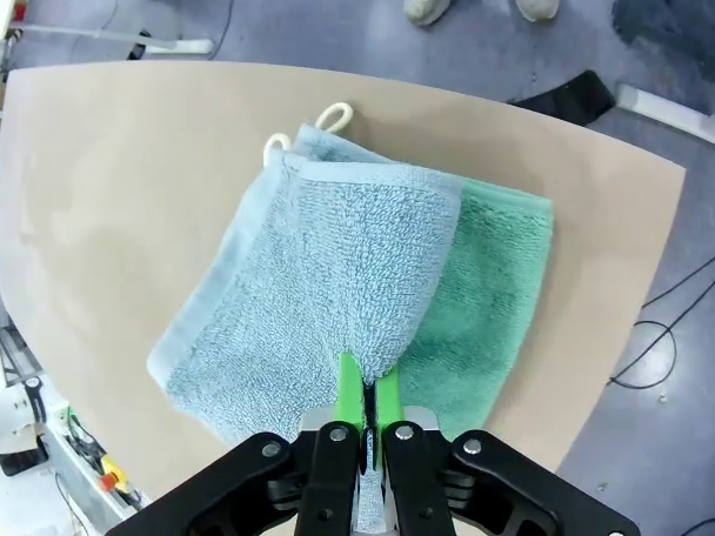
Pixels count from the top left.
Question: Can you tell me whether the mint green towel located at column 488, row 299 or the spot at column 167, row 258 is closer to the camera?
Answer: That would be the mint green towel located at column 488, row 299.

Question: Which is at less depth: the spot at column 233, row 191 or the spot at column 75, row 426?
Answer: That's the spot at column 233, row 191.

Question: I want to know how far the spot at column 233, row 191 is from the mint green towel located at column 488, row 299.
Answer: roughly 22.1 centimeters

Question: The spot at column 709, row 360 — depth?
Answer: I'd estimate 83.3 centimeters.

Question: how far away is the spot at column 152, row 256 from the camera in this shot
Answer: Depth: 40.9 centimeters.

